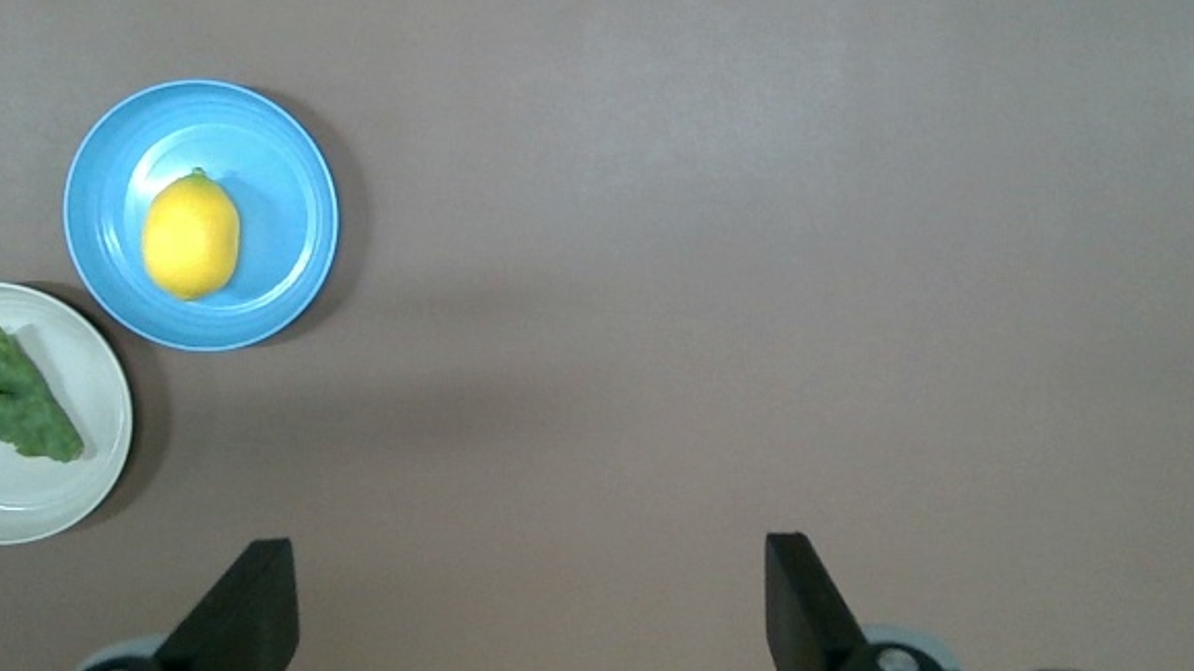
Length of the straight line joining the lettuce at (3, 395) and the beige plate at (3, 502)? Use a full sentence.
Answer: From the lettuce at (3, 395) to the beige plate at (3, 502) it is 3.5 inches.
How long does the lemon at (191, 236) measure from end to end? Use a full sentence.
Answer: The longest visible dimension of the lemon at (191, 236) is 3.4 inches.
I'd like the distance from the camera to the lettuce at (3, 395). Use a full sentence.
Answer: The distance between the lens and the lettuce at (3, 395) is 23.1 inches.
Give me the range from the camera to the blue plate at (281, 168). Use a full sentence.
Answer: Seen from the camera, the blue plate at (281, 168) lies at a depth of 23.4 inches.
